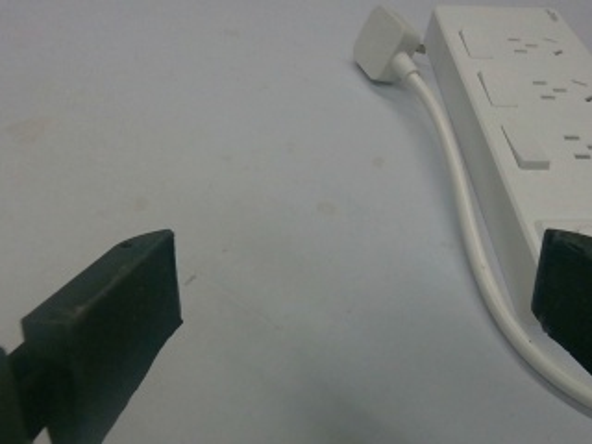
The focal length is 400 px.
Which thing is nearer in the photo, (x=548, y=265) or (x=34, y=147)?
(x=548, y=265)

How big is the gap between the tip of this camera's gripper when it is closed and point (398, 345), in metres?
0.064

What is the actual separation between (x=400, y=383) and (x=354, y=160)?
0.116m

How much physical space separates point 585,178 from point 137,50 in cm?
27.4

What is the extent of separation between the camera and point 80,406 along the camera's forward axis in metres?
0.062

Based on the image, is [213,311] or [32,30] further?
[32,30]

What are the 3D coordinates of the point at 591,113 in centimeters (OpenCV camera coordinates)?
(15.4, -5.7, 20.0)

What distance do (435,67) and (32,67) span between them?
0.259 metres

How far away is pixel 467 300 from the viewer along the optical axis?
16.5 cm

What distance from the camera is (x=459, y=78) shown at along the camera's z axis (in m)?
0.222

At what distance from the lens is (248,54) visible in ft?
0.896

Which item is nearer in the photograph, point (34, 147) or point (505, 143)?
point (505, 143)

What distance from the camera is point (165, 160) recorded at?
21.3cm

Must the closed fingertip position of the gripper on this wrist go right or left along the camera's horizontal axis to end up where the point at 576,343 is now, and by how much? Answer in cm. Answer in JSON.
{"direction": "right", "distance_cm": 4.4}

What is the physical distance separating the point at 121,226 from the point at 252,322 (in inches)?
3.08

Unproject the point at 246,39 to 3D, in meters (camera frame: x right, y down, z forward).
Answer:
(-0.034, -0.128, 0.285)

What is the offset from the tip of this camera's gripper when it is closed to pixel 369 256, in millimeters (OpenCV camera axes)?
(18, 9, 66)

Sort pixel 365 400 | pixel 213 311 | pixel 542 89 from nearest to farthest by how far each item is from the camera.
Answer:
pixel 365 400 < pixel 213 311 < pixel 542 89

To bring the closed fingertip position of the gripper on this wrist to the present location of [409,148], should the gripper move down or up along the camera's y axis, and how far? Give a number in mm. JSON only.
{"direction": "up", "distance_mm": 47}

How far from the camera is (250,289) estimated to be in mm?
168

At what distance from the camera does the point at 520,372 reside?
14.7cm

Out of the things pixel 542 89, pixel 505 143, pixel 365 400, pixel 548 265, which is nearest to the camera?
pixel 548 265

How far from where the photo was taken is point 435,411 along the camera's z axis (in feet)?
0.457

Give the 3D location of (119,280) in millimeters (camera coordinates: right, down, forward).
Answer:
(-31, 10, 71)

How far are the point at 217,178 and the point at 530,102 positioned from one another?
0.552ft

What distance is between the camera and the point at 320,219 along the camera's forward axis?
0.190 meters

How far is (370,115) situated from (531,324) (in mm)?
141
